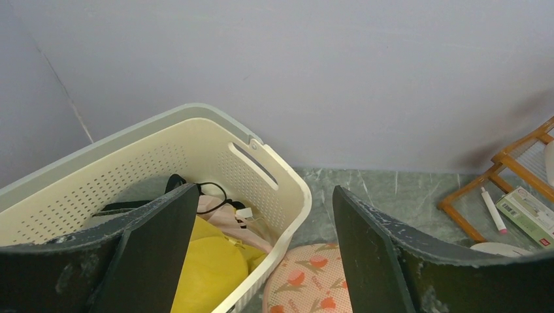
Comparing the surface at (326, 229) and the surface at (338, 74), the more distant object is the surface at (326, 229).
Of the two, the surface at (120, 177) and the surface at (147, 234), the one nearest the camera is the surface at (147, 234).
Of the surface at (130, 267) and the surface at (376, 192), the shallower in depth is the surface at (130, 267).
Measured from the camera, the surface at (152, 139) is 0.43 m away.
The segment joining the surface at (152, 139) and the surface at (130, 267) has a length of 0.38 m.
